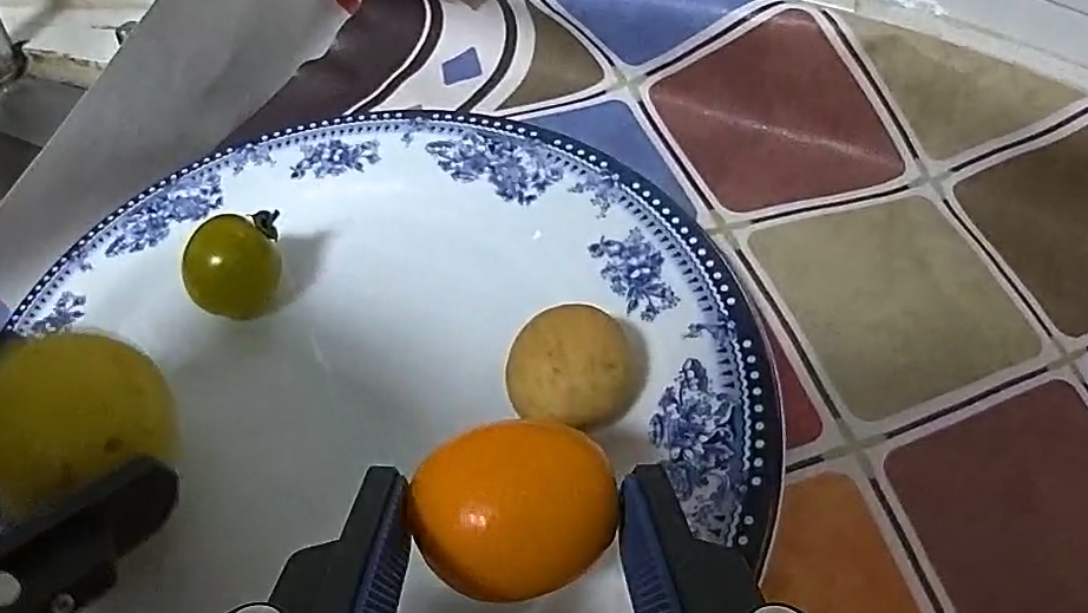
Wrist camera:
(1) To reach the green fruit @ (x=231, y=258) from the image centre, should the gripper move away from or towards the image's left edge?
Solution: Towards
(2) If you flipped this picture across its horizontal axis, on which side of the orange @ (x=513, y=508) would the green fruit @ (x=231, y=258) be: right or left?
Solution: Left
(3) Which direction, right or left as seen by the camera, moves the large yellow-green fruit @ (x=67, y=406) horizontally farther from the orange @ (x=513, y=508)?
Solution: Left
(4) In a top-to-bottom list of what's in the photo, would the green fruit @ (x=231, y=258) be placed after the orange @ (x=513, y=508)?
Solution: No
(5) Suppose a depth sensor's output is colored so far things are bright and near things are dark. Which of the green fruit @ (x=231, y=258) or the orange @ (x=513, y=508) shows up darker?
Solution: The orange
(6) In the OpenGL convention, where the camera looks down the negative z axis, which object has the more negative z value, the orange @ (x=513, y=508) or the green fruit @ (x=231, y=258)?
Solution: The green fruit
